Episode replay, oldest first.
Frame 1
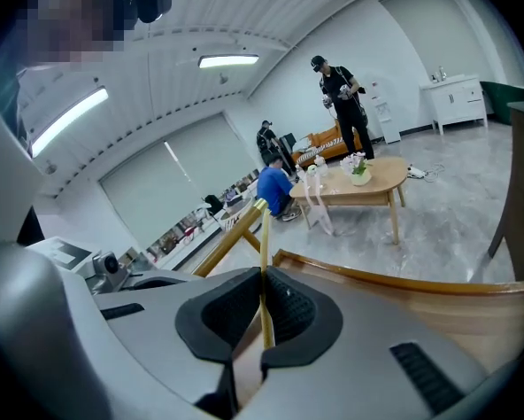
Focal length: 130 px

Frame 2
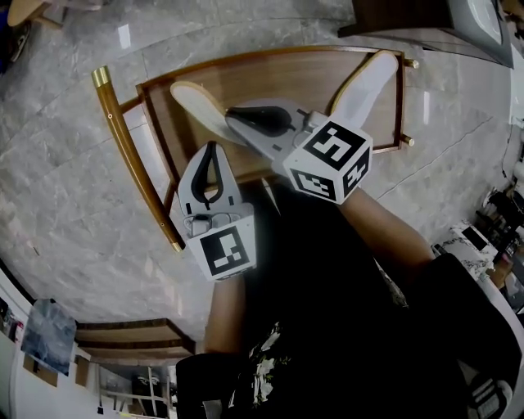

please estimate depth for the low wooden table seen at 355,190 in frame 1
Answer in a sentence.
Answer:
Its depth is about 0.71 metres.
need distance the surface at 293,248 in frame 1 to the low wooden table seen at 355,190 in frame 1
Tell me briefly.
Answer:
Around 0.82 metres, point to point.
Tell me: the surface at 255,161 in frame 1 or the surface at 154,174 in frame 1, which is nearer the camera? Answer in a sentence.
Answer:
It looks like the surface at 154,174 in frame 1 is nearer.
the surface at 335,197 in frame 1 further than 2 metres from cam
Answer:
nope
